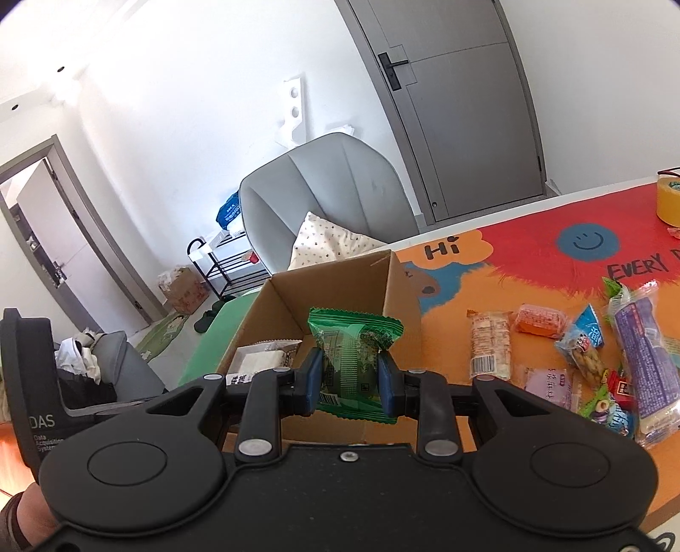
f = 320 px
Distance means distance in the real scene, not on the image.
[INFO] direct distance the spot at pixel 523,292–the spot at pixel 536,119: 176cm
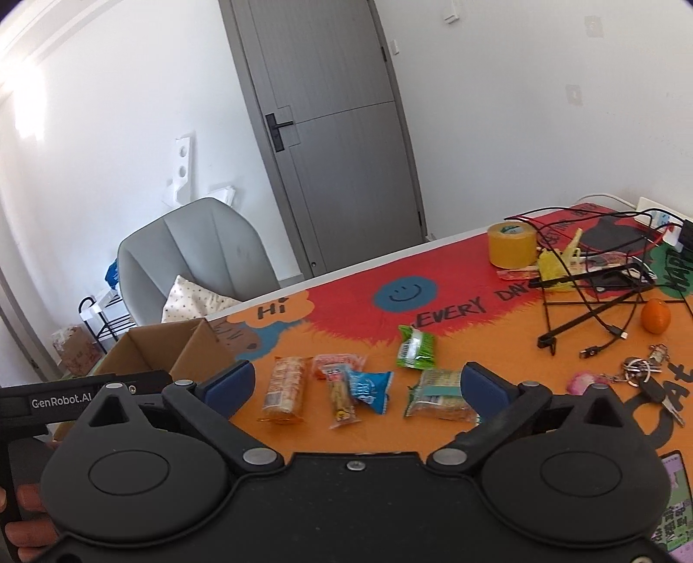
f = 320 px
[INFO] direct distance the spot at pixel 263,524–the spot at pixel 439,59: 151cm
